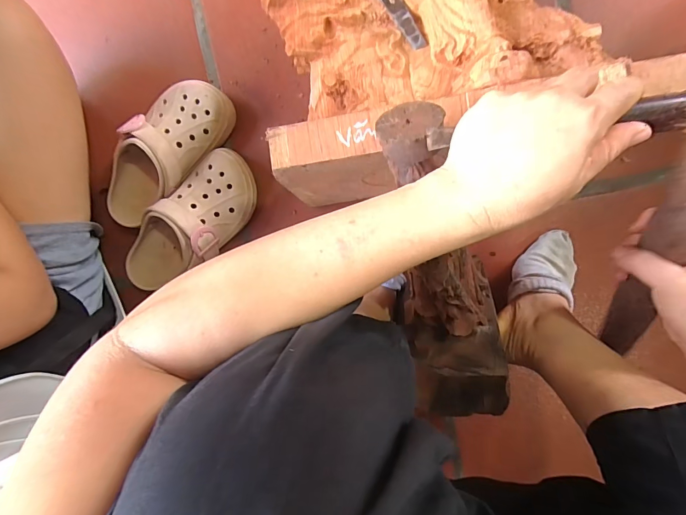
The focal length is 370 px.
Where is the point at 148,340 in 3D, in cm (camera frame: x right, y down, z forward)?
(-10.1, 4.3, 18.9)

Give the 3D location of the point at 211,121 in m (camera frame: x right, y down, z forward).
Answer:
(-0.187, -0.193, 0.519)

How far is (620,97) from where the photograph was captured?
20.9 cm

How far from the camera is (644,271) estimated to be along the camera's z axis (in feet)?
1.038

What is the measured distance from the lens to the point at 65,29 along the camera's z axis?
1.809ft

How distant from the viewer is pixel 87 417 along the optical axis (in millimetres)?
163

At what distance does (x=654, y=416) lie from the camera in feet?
0.889

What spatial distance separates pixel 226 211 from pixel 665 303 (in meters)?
0.506

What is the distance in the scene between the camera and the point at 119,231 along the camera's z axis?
0.610 meters

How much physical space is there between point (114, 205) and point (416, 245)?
1.669ft

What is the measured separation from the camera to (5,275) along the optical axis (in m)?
0.381

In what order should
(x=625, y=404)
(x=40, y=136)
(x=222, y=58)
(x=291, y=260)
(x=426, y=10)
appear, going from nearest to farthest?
(x=291, y=260) → (x=625, y=404) → (x=426, y=10) → (x=40, y=136) → (x=222, y=58)

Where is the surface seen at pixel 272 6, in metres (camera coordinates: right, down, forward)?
(-0.078, -0.276, 0.402)

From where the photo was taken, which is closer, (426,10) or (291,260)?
(291,260)

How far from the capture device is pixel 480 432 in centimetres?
58.9

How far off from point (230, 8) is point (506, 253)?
554mm

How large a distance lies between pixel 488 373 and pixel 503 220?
0.726ft

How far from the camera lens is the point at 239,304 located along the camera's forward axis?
19.9cm

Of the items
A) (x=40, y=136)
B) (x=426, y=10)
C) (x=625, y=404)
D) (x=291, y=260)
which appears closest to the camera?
(x=291, y=260)

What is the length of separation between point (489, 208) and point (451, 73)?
0.719 feet

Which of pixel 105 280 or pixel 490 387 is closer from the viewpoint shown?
pixel 490 387

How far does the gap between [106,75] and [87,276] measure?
1.030 feet

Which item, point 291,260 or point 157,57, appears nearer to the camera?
point 291,260
